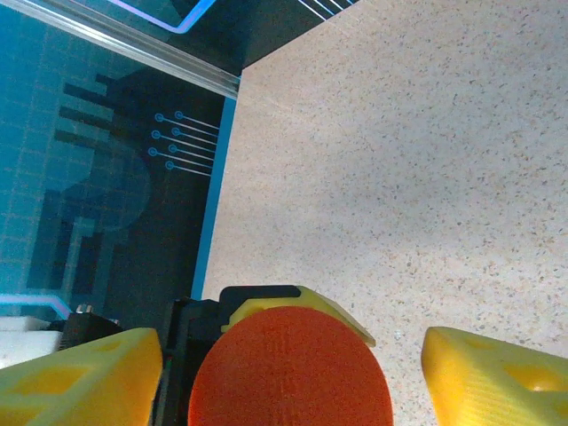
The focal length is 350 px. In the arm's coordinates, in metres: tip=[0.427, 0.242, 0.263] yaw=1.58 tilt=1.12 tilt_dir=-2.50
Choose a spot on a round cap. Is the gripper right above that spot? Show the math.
Round cap: pixel (290, 367)
Spot straight below the gripper: (290, 345)
Error right in the picture ≈ 0.008 m
Error up in the picture ≈ -0.005 m
Picture right, in the arm's axes = (cos(yaw), sin(yaw)) = (cos(1.58), sin(1.58)) = (-0.009, 1.000)
Picture up, in the arm's axes = (-sin(yaw), cos(yaw)) = (-1.000, -0.009)
Move = error right · picture right + error up · picture up = 0.008 · (-0.009, 1.000) + (-0.005) · (-1.000, -0.009) = (0.005, 0.008) m
Goal = tip + move = (0.427, 0.242) + (0.005, 0.008) = (0.432, 0.250) m
Distance to move = √(0.005² + 0.008²) = 0.009 m
Lined up (within 0.02 m)? 0.009 < 0.02, so yes
